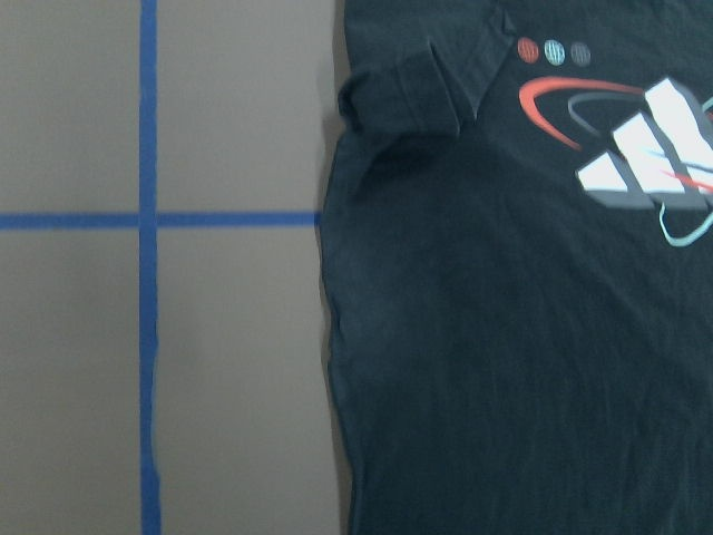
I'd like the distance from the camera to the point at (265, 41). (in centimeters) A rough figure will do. 35 cm.
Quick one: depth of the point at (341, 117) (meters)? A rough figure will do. 0.35 m.
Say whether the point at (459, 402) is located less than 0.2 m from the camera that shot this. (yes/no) No.
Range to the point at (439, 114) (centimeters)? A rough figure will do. 32 cm.
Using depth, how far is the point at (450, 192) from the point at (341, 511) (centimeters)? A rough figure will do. 21 cm.
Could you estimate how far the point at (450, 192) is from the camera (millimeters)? 350 mm.
